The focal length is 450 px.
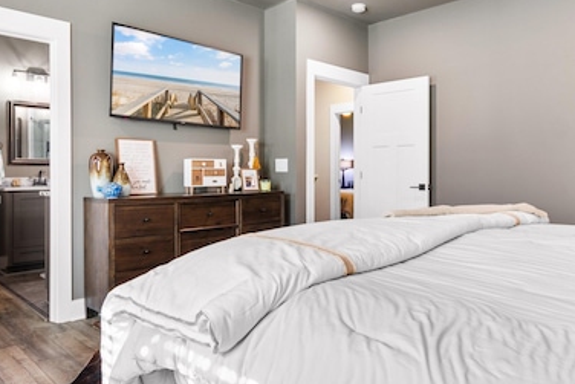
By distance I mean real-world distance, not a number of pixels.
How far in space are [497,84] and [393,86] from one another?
969mm

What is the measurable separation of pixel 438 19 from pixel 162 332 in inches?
162

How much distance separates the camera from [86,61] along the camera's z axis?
3378mm

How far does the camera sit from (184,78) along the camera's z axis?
12.6 feet

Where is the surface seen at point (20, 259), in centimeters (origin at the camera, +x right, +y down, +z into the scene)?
(-278, 69, 490)

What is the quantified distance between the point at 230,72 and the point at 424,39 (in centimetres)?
197

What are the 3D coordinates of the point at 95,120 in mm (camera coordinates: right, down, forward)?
(-1433, -546, 3442)

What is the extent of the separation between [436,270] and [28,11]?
316cm

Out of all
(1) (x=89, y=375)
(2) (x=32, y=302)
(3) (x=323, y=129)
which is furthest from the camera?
(3) (x=323, y=129)

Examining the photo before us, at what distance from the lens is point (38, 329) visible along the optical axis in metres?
3.16

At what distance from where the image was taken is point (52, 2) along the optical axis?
3.20 metres

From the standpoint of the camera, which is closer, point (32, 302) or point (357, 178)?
point (32, 302)

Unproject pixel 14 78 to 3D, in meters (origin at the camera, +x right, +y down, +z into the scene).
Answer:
(-3.09, -1.30, 5.23)

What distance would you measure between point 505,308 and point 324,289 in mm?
417

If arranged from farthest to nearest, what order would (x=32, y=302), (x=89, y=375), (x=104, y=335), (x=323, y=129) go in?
(x=323, y=129), (x=32, y=302), (x=89, y=375), (x=104, y=335)

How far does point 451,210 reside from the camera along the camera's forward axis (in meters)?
2.52

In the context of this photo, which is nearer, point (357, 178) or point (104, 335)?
point (104, 335)

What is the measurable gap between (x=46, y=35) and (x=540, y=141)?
3913 millimetres

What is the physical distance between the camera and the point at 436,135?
440 cm

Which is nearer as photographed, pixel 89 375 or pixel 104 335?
pixel 104 335

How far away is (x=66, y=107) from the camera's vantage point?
326cm

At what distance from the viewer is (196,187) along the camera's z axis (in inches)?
150

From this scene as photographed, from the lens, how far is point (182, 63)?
3828 mm
